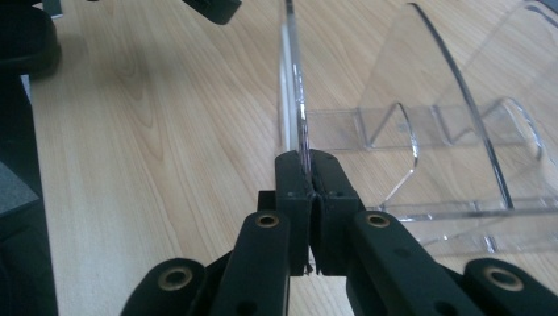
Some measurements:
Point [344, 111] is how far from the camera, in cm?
approximately 28.5 centimetres
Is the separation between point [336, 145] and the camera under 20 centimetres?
no
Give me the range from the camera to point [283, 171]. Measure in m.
approximately 0.096 metres
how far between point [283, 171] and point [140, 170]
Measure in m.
approximately 0.199 metres
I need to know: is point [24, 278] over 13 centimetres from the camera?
yes
